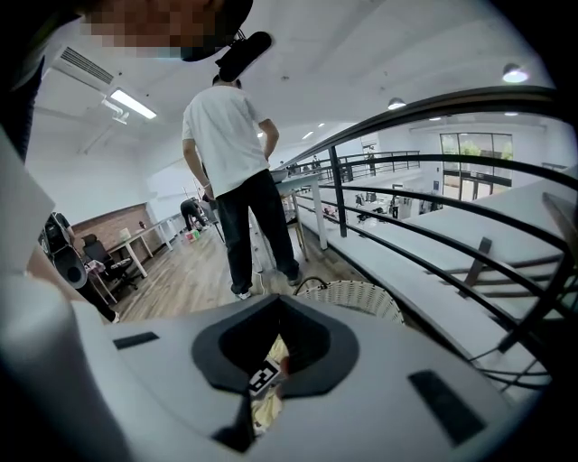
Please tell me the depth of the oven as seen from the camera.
I can't find the oven in this picture.
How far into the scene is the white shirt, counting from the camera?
Roughly 0.73m
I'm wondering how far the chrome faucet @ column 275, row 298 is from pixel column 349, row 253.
I can't tell, because I don't see any chrome faucet.
